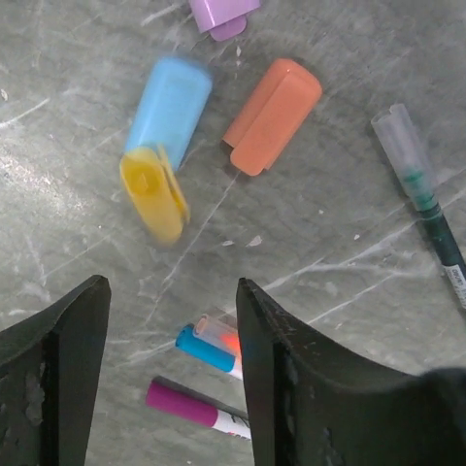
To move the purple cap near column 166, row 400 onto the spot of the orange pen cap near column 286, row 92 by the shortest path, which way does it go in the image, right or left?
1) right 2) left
1
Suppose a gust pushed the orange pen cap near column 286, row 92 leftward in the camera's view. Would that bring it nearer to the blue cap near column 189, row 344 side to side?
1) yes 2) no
1
